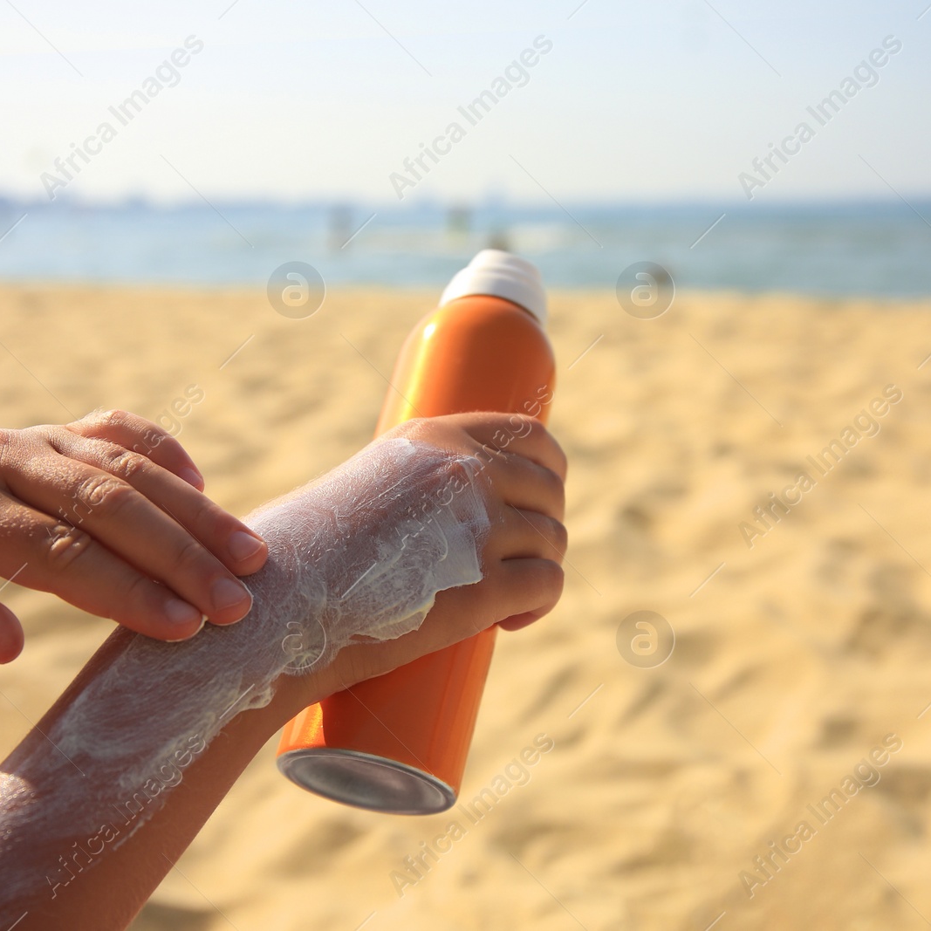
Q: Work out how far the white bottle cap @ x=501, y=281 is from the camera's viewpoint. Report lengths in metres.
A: 0.380 metres
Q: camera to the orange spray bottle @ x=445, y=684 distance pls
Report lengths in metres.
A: 0.327 metres
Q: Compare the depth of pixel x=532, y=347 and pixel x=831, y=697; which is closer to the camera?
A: pixel x=532, y=347
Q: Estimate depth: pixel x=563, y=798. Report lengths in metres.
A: 0.477 metres
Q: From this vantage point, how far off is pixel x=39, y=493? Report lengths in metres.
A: 0.270 metres
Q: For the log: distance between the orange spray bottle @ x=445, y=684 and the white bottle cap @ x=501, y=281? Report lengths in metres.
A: 0.141 metres
